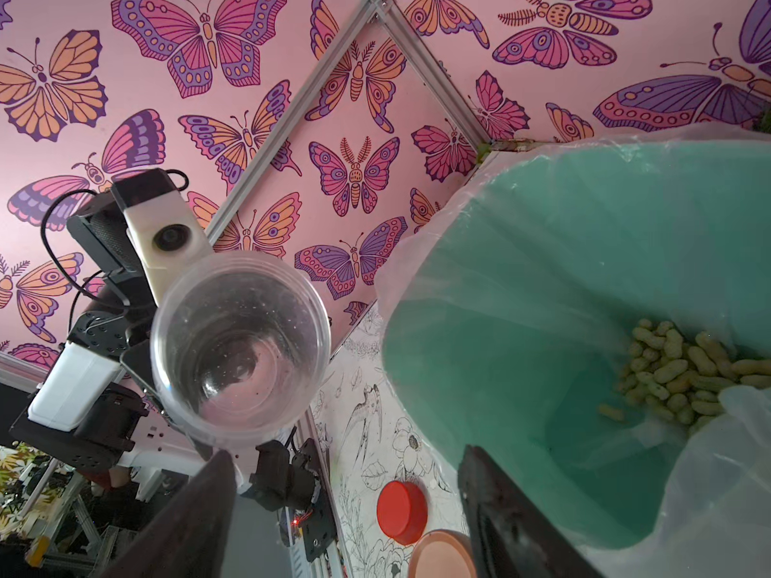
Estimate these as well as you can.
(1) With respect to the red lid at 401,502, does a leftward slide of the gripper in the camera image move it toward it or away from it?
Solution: away from it
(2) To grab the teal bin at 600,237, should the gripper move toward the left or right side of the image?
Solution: right
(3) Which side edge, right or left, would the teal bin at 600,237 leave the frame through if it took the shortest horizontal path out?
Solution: right
